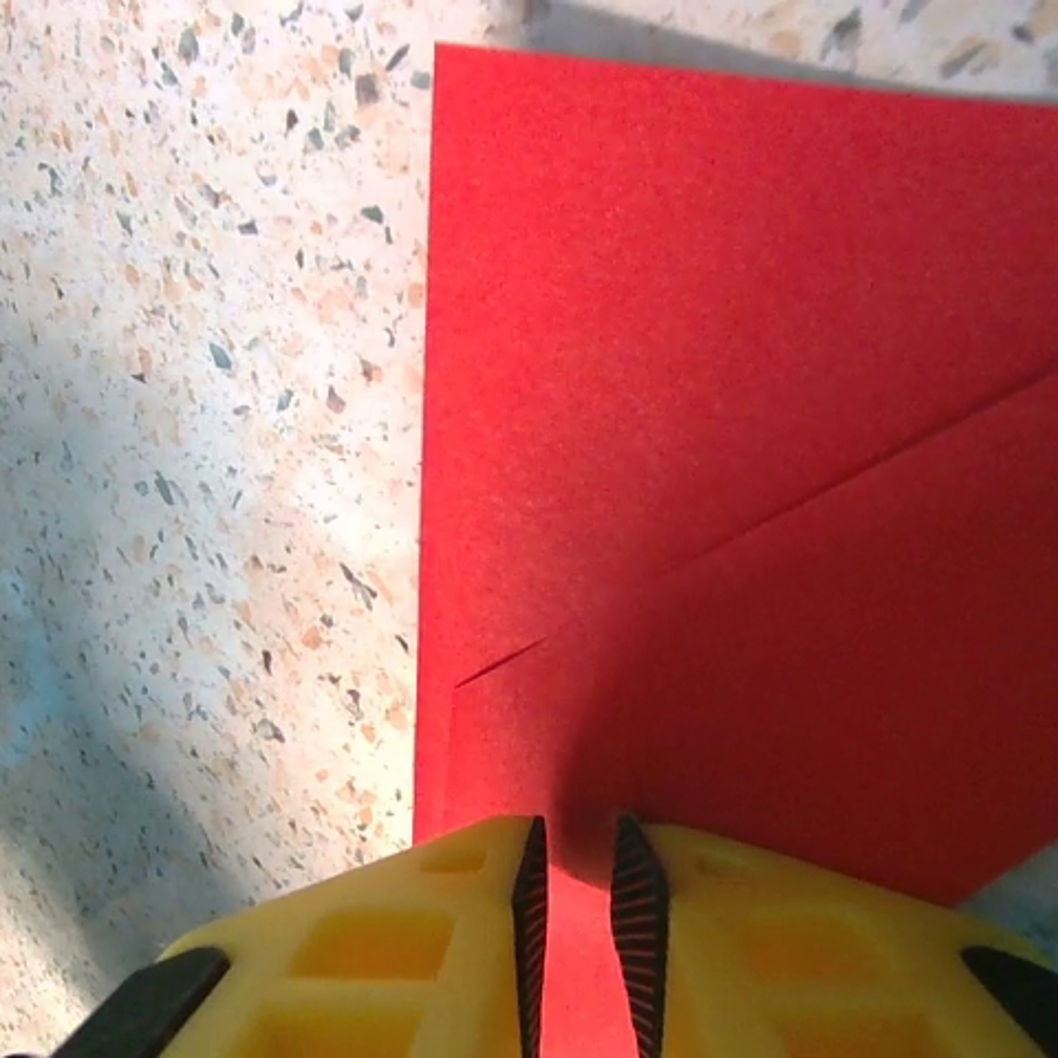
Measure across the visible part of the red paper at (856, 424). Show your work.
Physical size ≈ 6.3 cm
Edge pixels: (839, 868), (869, 92)
Size in the image = √((869 - 839)² + (868 - 92)²) = 777 px
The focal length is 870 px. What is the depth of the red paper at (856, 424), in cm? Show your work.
Depth = focal length · physical size / size in the image = 870 · 6.3 / 777 = 7.1 cm
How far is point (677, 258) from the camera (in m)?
0.070
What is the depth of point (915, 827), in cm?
7.2
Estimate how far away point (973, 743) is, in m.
0.067
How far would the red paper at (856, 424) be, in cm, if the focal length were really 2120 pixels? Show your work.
Depth = focal length · physical size / size in the image = 2120 · 6.3 / 777 = 17.2 cm
